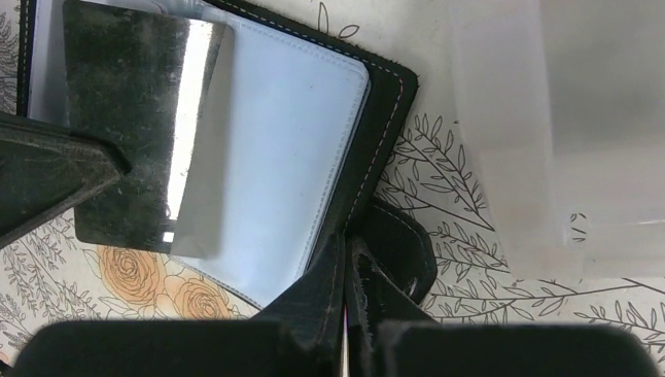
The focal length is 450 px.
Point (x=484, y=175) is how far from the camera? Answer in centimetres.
13.0 cm
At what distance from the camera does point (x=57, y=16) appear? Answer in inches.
6.8 in
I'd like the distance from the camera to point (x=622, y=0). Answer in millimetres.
106 mm
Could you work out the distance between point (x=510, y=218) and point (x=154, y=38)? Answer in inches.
4.9 in
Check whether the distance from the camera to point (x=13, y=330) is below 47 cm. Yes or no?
yes
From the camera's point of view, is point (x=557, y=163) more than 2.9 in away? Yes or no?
yes
